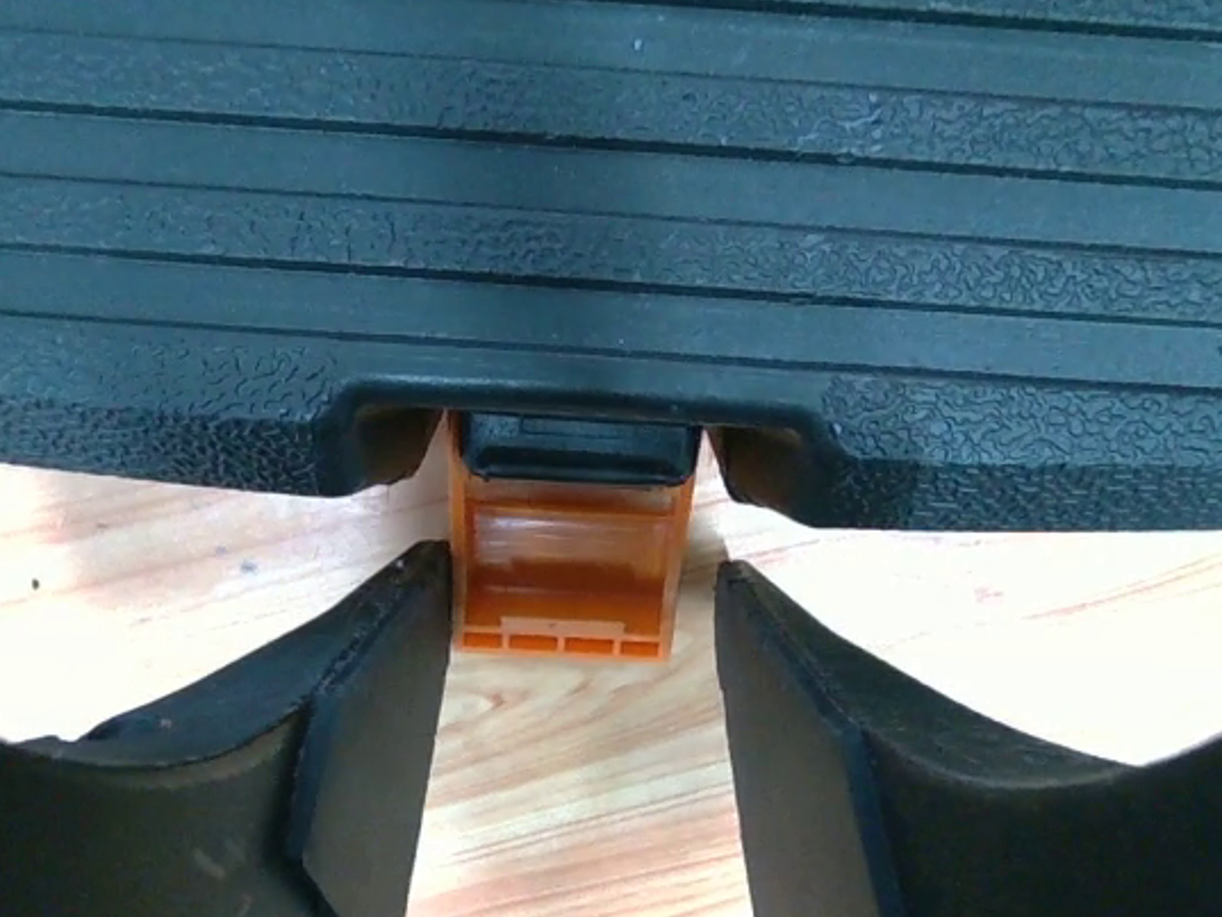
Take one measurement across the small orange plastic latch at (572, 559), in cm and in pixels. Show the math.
Physical span ≈ 3.6 cm
Opposite edges: (454, 543), (679, 575)
Apparent span = sqrt((679 - 454)^2 + (575 - 543)^2) = 227 px
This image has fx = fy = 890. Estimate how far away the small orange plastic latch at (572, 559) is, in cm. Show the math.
Depth = focal length * physical span / apparent span = 890 * 3.6 / 227 = 14.1 cm
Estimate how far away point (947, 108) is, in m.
0.074
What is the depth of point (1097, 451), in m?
0.079
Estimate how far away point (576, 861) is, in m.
0.163
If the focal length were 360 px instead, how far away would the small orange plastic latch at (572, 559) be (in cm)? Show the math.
Depth = focal length * physical span / apparent span = 360 * 3.6 / 227 = 5.7 cm
